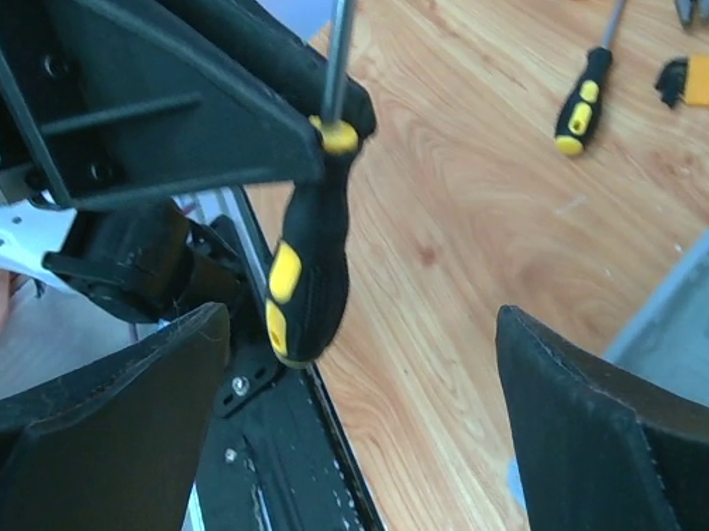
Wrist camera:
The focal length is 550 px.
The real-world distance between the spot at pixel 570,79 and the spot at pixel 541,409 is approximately 0.348 m.
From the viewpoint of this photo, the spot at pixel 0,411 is 0.081 m away.
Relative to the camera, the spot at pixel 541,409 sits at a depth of 0.107 m.
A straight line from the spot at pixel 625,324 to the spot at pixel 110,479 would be 0.284 m long.
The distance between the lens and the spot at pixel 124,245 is 0.374 m.
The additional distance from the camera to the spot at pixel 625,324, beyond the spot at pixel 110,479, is 0.211 m.
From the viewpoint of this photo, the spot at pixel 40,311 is 0.688 m away.
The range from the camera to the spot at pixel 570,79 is 0.388 m.
